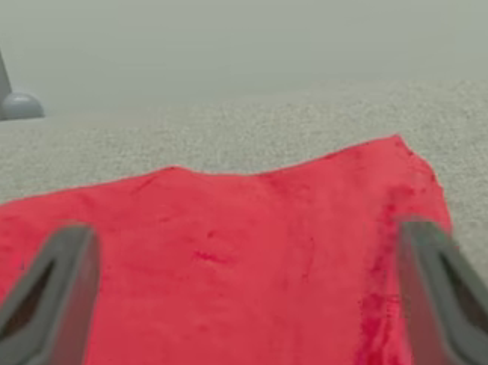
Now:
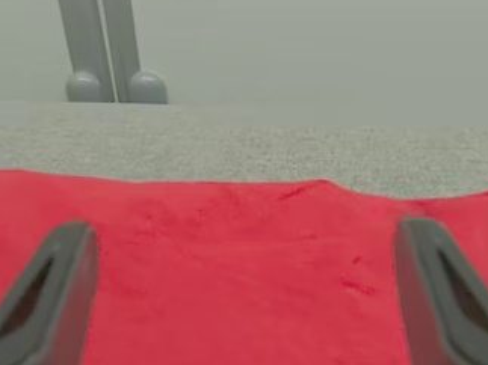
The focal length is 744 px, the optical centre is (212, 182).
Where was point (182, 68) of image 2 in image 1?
[50, 81]
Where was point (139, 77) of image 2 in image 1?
[12, 99]
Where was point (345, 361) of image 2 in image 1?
[194, 328]
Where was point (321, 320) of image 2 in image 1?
[171, 295]
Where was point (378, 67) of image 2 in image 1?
[244, 60]
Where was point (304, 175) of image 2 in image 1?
[157, 166]
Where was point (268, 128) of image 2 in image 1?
[123, 127]
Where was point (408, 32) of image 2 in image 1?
[267, 24]
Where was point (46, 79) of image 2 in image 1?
out of view
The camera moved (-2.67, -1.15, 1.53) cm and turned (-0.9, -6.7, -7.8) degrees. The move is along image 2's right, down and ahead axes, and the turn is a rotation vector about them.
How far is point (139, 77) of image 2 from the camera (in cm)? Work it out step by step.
Match in image 1: (12, 99)
Lens distortion: small
Without the rotation = (12, 99) rotated by (0.9, 6.7, 7.8) degrees = (116, 69)
Disparity in x = 116 − 139 = -23 px
Pixels from centre = 116 − 212 = -96 px
Depth = (focal length × move right − pixels from centre × move ahead) / disparity = (744 × (-2.67) − (-96) × 1.53) / (-23) = (-1986.48 − (-146.88)) / (-23) = -1839.6 / (-23) = 80.0 cm
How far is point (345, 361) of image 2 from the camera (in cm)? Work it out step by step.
Match in image 1: (194, 328)
Lens distortion: small
Without the rotation = (194, 328) rotated by (0.9, 6.7, 7.8) degrees = (262, 318)
Disparity in x = 262 − 345 = -83 px
Pixels from centre = 262 − 212 = 50 px
Depth = (focal length × move right − pixels from centre × move ahead) / disparity = (744 × (-2.67) − 50 × 1.53) / (-83) = (-1986.48 − 76.5) / (-83) = -2062.98 / (-83) = 24.9 cm
